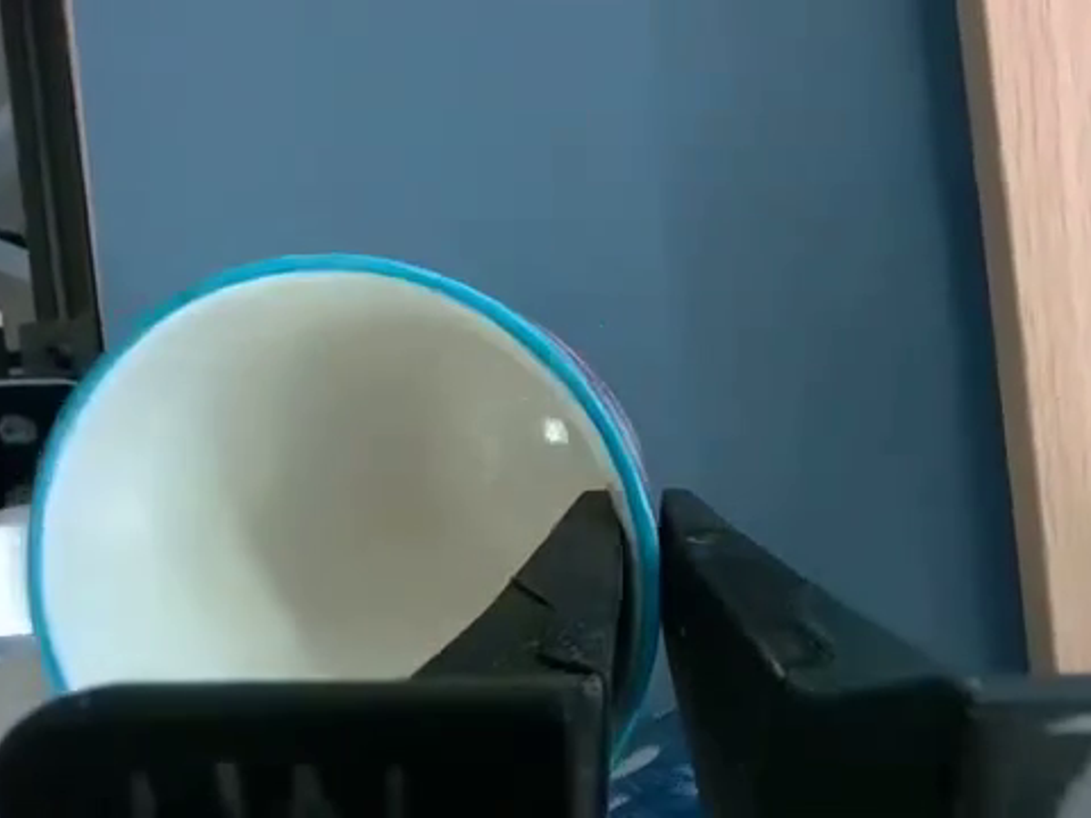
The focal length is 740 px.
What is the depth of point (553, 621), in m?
0.07
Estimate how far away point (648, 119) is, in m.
0.18
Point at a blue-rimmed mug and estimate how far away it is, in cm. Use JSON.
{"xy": [292, 571], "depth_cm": 12.1}
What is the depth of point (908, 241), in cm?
17.5
